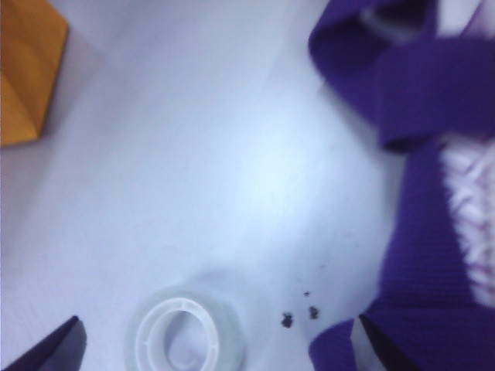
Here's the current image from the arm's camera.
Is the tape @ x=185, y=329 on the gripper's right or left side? Left
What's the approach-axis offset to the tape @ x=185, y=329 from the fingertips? 4.0cm
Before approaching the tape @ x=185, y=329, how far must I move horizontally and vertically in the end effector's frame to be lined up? Left: 2.2cm; down: 5.9cm
